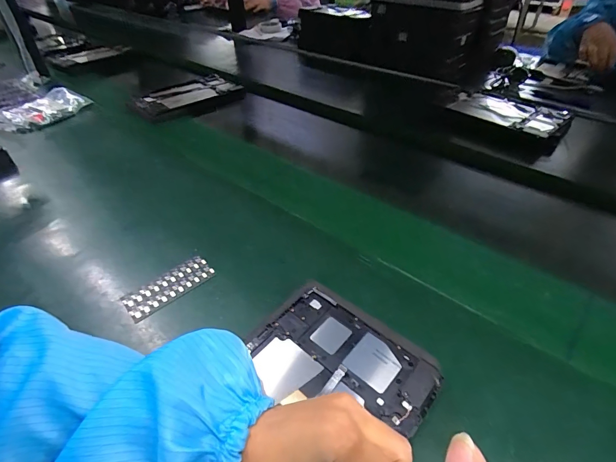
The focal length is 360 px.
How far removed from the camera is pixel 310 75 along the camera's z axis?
1090 millimetres

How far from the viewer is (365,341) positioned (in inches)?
12.78

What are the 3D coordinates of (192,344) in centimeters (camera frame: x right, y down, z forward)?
(-8.4, 8.3, 25.8)

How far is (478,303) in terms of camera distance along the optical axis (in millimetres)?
399

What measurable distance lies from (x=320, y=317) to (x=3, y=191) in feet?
1.931

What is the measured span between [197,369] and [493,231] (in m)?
0.417

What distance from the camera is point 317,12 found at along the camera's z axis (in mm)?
1184

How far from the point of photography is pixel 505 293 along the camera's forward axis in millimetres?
409

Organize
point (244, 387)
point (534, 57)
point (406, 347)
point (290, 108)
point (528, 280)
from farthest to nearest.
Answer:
1. point (534, 57)
2. point (290, 108)
3. point (528, 280)
4. point (406, 347)
5. point (244, 387)

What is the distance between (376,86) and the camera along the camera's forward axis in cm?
103.4

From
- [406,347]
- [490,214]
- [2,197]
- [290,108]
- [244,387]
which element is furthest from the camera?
[290,108]

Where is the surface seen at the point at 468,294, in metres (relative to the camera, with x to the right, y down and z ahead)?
(0.183, 0.073, 0.405)

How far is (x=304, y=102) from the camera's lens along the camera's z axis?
84.5cm

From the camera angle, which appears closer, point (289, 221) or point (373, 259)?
point (373, 259)

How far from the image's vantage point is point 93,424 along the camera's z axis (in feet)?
0.738

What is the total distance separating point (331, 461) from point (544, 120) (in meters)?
0.749

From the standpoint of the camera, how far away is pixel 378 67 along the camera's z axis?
3.422 ft

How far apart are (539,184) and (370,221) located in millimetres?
341

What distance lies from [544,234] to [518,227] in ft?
0.115

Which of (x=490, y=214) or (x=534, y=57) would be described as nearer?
(x=490, y=214)

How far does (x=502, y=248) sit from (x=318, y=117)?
1.587 feet

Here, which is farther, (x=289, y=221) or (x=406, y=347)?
(x=289, y=221)

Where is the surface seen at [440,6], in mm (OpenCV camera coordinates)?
(333, -564, 893)
